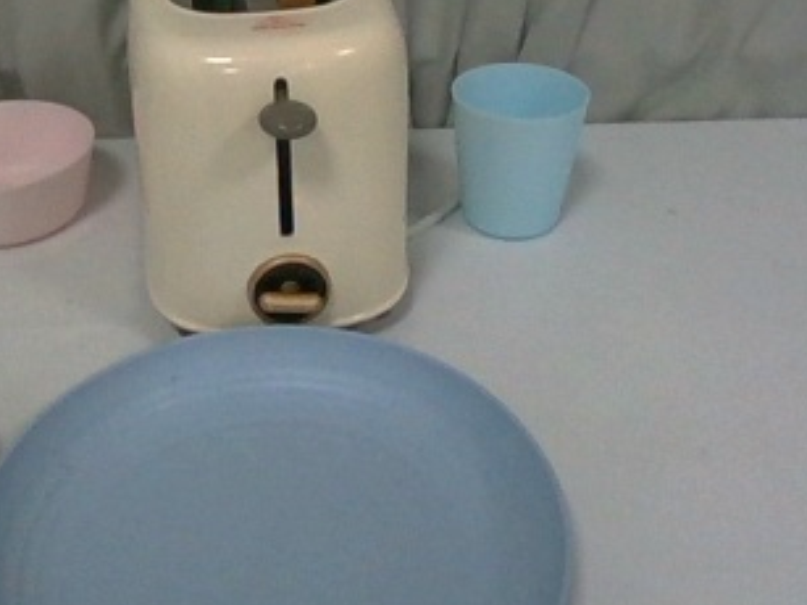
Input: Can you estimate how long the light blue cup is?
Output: 10.8 cm
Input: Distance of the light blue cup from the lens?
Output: 56.7 cm
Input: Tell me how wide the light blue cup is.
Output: 6.5 cm
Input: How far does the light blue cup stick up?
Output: 8.6 cm
